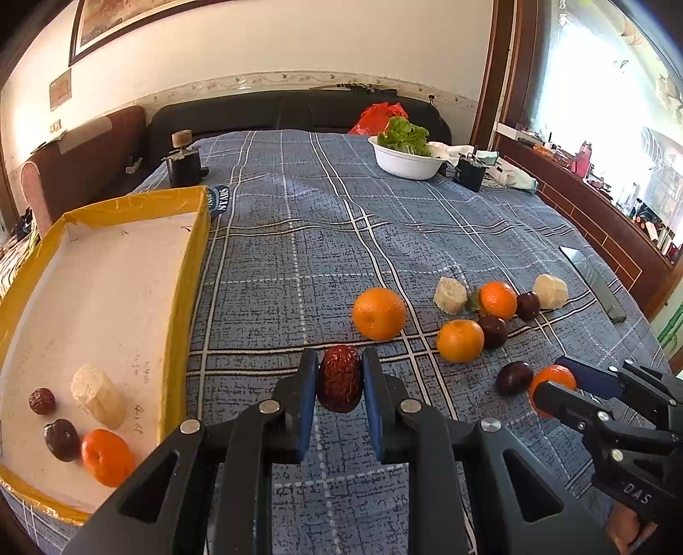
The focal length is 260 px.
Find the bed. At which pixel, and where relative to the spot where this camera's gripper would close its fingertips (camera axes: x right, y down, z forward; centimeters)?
[299,239], offset (-4.2, -8.3, 13.4)

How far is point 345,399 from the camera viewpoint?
10.8cm

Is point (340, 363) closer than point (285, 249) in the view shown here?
Yes

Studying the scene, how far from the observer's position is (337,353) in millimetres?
117

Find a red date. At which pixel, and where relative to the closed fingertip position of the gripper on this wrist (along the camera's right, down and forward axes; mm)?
[340,378], offset (0, 5, -21)

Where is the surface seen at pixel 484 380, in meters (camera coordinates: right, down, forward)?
(0.106, 0.069, 0.165)

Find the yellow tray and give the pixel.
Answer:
(194, 265)

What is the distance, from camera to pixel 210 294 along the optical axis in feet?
0.653

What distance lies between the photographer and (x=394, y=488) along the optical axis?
0.363 ft

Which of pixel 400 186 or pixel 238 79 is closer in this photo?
pixel 400 186

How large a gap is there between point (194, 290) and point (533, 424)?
0.280 m

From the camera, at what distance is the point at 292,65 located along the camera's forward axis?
1.178 metres

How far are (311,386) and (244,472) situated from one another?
0.154 feet

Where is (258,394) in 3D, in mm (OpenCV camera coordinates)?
(-50, 66, 147)

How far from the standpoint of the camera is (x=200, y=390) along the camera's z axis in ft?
0.461

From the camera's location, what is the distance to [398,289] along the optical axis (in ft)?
0.744

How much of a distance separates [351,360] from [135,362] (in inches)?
6.11

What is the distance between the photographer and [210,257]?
23.4cm

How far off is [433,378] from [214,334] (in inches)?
6.21

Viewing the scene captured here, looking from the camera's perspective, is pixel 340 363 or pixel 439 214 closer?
pixel 340 363
